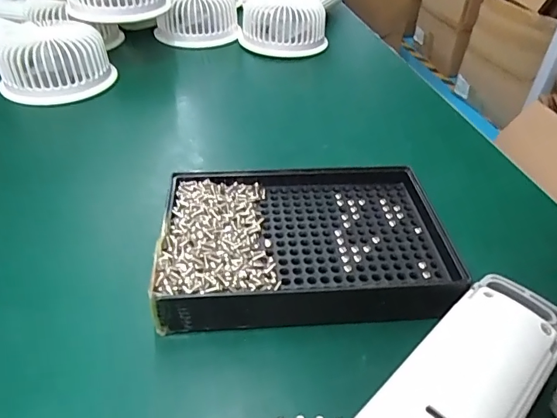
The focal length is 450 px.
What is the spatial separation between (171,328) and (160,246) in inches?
1.46

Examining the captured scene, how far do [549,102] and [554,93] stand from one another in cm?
2.5

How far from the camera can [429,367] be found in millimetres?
161

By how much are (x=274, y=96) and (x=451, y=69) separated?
6.077 feet

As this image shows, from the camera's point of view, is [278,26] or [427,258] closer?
[427,258]

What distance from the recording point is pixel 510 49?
1.747 m

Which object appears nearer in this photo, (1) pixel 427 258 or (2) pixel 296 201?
(1) pixel 427 258

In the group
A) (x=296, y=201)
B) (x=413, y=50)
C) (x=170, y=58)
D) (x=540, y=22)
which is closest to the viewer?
(x=296, y=201)

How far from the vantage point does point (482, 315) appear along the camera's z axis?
176 mm

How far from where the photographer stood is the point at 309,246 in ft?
0.735

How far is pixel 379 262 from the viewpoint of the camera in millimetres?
218

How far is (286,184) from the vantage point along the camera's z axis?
0.259 metres

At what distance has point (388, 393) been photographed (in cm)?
15.4

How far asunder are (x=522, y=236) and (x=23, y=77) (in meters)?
0.367

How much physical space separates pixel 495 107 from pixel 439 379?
1843mm

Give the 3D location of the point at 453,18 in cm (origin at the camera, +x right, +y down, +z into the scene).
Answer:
(79.3, -86.5, 205.6)

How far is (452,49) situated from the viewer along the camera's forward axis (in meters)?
2.019

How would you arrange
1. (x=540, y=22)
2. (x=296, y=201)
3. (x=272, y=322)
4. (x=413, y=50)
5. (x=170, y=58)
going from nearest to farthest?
1. (x=272, y=322)
2. (x=296, y=201)
3. (x=170, y=58)
4. (x=540, y=22)
5. (x=413, y=50)

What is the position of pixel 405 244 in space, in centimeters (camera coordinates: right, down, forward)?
(6.4, 1.8, 22.8)

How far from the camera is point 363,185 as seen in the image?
0.263 meters

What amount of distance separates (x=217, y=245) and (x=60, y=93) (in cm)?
22.1

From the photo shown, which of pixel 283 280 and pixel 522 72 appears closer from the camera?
pixel 283 280

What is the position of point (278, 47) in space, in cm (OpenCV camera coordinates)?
(0.0, -15.3, 42.8)
